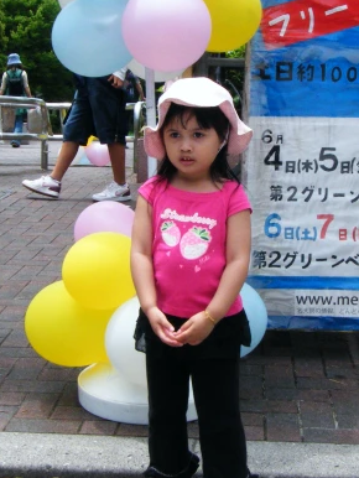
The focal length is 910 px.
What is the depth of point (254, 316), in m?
3.879
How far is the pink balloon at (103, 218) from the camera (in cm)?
392.2
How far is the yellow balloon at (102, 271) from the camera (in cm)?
364.1
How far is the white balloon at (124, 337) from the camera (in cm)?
357.6
